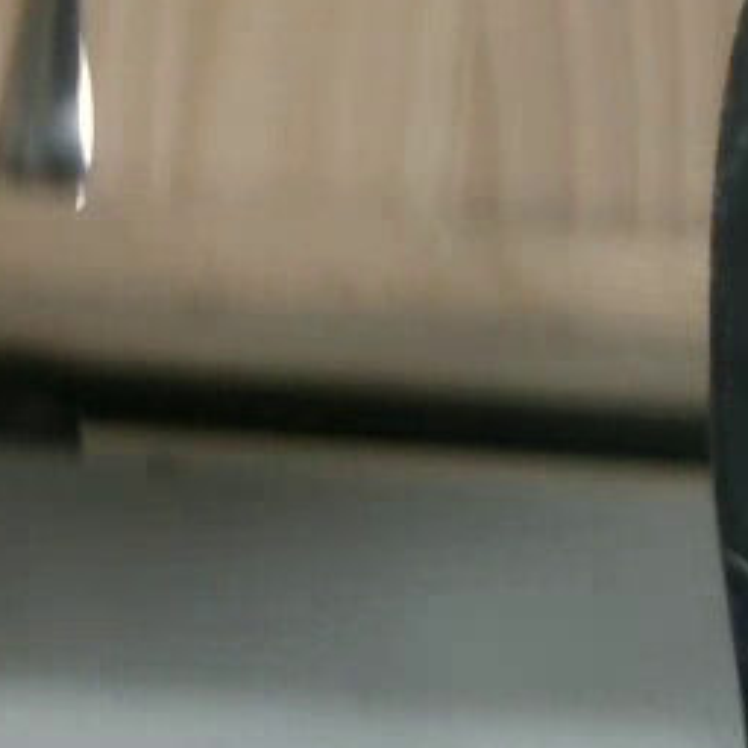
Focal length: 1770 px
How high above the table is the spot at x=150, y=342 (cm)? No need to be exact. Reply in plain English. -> Relative to the table, the height of the spot at x=150, y=342 is 6cm.
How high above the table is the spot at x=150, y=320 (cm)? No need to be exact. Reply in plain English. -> Relative to the table, the height of the spot at x=150, y=320 is 7cm.
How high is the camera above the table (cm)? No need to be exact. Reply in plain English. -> The camera is 37cm above the table.
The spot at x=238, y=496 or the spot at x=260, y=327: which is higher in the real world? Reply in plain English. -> The one that's higher is the spot at x=260, y=327.
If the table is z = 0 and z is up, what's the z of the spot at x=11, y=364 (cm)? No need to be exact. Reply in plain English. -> Measured up from the table, the spot at x=11, y=364 is at 5cm.
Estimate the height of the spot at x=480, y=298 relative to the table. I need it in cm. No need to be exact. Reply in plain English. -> Measured up from the table, the spot at x=480, y=298 is at 8cm.
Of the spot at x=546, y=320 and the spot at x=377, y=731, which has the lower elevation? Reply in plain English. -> The one that's lower is the spot at x=377, y=731.
